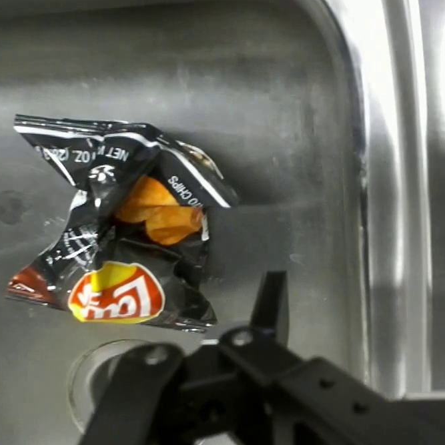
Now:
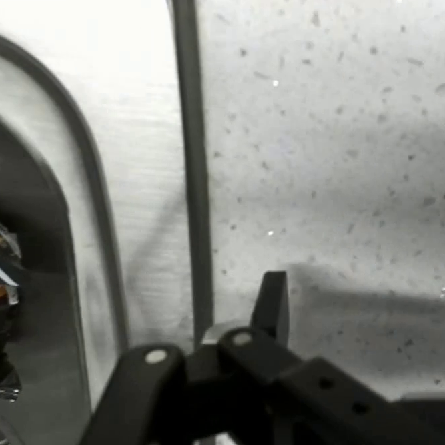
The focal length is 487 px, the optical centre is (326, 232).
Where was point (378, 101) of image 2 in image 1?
out of view
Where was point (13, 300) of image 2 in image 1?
[204, 236]
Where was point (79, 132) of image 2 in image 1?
out of view
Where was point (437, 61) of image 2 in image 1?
out of view
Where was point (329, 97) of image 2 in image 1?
out of view
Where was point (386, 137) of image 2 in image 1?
out of view
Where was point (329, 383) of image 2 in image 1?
on the gripper
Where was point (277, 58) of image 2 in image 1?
out of view
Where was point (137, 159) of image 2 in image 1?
out of view
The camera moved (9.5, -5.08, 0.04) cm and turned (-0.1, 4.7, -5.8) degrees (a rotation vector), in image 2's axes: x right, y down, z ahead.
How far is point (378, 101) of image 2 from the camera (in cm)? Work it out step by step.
Match in image 1: out of view, so can't triangulate
Depth ≈ 15.4 cm
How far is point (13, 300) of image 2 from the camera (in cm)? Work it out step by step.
Match in image 1: (204, 236)
Lens distortion: small
Without the rotation = (204, 236) rotated by (0.1, -4.7, 5.8) degrees = (161, 221)
Disparity in x = 161 − 13 = 148 px
Pixels from centre = 161 − 326 = -165 px
Depth = (focal length × move right − pixels from centre × move ahead) ÷ disparity = (487 × 9.5 − (-165) × 0.04) ÷ 148 = (4626.5 − (-6.6)) ÷ 148 = 4633.1 ÷ 148 = 31.3 cm
